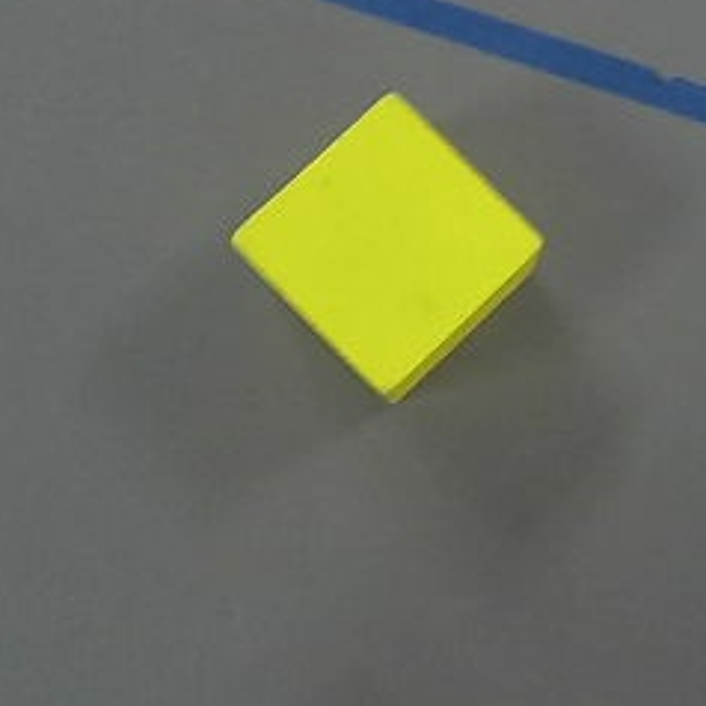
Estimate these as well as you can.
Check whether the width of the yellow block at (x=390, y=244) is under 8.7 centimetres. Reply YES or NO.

YES.

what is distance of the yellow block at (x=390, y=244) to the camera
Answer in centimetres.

30.3

